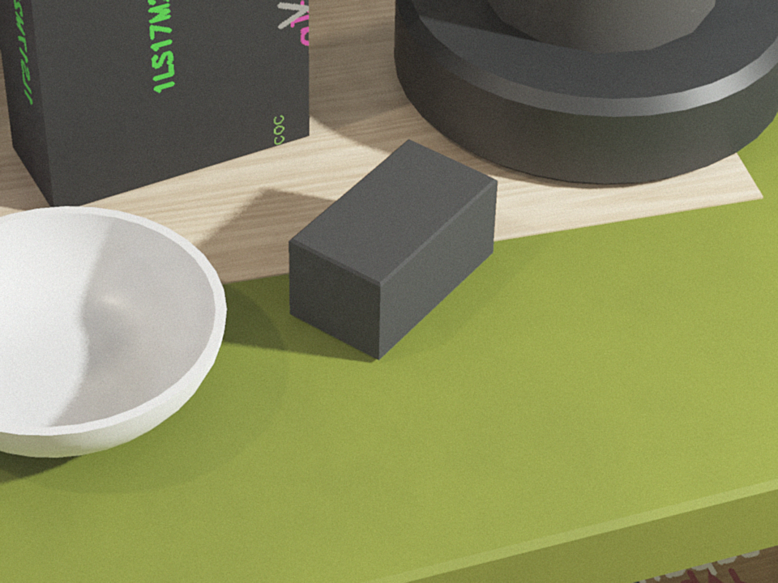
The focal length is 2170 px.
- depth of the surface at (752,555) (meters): 1.48
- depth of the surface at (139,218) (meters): 0.64
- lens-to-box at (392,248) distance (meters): 0.63
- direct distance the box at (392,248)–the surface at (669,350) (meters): 0.09
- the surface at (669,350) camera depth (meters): 0.65
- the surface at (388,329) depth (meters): 0.64
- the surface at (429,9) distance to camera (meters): 0.72
